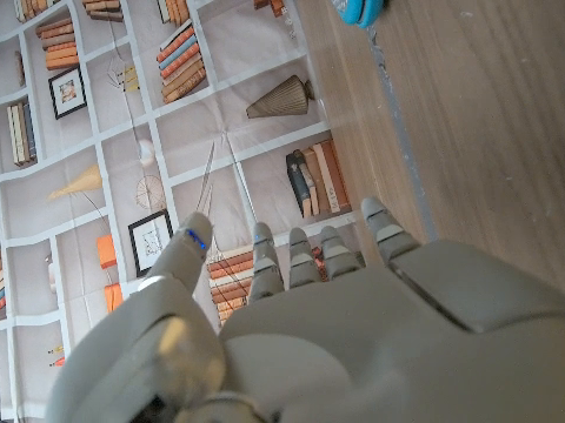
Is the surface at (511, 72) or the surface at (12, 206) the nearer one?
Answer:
surface at (511, 72)
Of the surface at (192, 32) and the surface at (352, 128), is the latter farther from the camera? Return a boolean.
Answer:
False
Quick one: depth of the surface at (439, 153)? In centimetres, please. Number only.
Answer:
21.1
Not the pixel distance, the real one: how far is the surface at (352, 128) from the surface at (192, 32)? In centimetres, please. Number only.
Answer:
43.1
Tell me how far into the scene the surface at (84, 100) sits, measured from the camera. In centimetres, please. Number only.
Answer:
57.2
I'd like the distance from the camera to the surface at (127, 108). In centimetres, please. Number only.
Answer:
55.8
